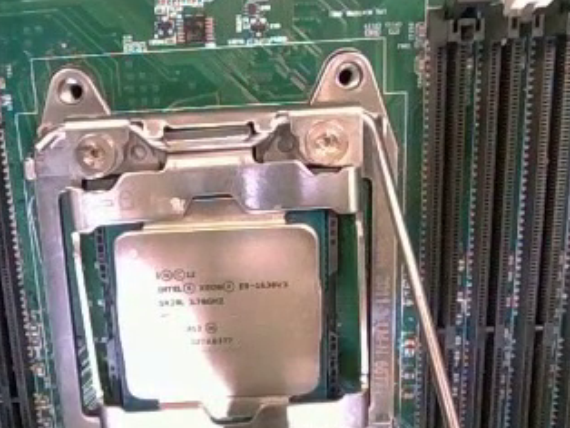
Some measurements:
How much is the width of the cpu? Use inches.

1.7 inches

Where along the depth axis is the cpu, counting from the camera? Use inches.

6.0 inches

